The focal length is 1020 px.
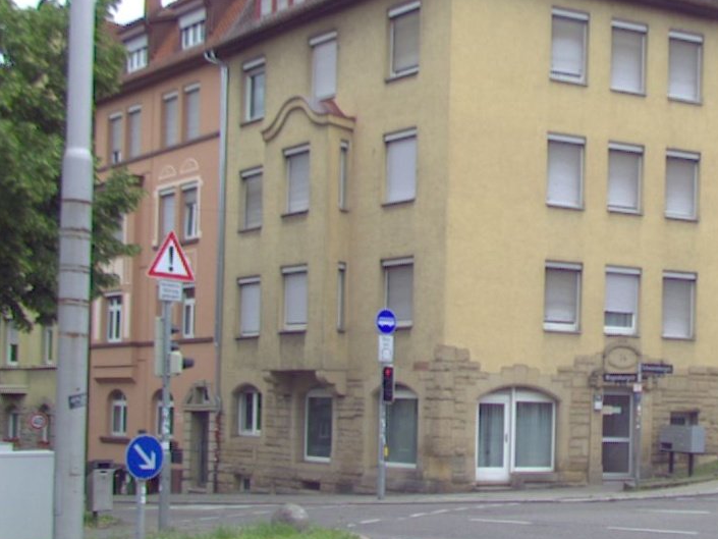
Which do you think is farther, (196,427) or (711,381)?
(196,427)

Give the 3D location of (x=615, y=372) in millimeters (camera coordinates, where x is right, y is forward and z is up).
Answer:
(6749, 26094, -2574)

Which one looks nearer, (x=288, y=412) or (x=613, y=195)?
(x=613, y=195)

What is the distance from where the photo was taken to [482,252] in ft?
84.1

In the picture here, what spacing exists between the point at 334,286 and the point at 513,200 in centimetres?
543

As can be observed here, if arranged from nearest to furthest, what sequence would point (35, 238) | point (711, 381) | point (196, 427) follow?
point (35, 238), point (711, 381), point (196, 427)

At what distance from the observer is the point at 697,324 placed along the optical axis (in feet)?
88.2

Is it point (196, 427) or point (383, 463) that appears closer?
point (383, 463)

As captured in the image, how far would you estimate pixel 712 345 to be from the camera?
2690 cm

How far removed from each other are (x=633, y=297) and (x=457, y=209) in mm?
5417

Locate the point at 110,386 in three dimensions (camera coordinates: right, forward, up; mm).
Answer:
(-8698, 37822, -4125)

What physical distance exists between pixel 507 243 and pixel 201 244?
12.1 m

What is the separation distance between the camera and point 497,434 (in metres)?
25.7

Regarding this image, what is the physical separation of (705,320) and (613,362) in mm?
3076

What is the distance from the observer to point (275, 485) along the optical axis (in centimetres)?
2964

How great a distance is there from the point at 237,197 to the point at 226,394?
19.5 feet

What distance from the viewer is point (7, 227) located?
59.8 feet

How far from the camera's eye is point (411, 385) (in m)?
25.7

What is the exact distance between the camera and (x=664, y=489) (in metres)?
22.4

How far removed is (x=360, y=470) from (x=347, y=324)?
3855mm

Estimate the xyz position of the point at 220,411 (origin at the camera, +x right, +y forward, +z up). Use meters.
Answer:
(-4.23, 32.41, -4.30)

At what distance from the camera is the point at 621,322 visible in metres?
26.6

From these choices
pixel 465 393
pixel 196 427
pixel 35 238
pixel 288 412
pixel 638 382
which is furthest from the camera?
pixel 196 427
